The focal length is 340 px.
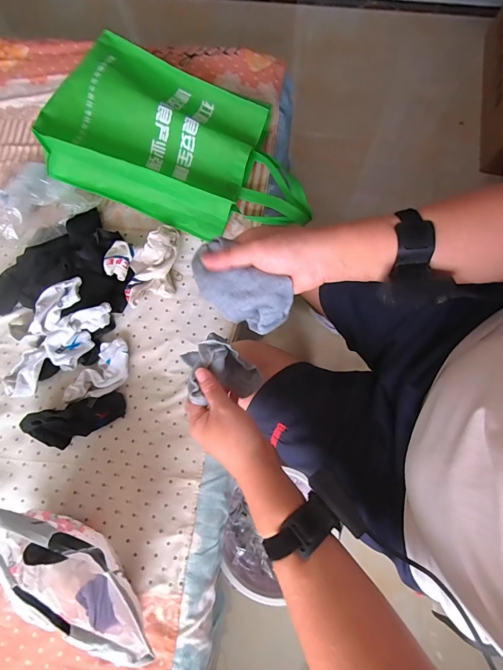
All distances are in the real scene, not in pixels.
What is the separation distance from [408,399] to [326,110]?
1.53 meters

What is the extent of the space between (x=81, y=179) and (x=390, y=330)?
0.62 meters

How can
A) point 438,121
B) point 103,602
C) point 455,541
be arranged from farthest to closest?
point 438,121 > point 103,602 > point 455,541

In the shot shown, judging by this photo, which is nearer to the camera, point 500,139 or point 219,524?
point 219,524

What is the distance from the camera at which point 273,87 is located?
2.339 ft

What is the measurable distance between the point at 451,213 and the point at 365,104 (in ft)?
4.37

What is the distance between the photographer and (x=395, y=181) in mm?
1140

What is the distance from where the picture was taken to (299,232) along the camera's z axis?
354 mm

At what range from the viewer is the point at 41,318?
58.4 centimetres

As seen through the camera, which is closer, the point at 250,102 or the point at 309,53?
the point at 250,102

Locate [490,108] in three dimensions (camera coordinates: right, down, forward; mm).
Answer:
(731, -691, 1035)

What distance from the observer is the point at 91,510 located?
1.836 ft

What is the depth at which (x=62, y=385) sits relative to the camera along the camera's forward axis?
62.1 centimetres

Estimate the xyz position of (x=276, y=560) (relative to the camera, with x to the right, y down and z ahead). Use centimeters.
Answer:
(2.4, 21.2, 31.8)

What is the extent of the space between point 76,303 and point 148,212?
223 mm

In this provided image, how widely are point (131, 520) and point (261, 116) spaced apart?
0.75m

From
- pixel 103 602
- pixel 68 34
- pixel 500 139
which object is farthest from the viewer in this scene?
pixel 68 34

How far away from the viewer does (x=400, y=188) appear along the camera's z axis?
115.4 centimetres

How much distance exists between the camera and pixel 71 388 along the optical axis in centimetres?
58.6

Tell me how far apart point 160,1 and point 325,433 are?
5.832ft

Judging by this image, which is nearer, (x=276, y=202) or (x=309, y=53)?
(x=276, y=202)

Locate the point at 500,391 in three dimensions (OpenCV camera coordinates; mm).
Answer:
(208, 47, 284)

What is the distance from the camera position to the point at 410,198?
114.6 cm
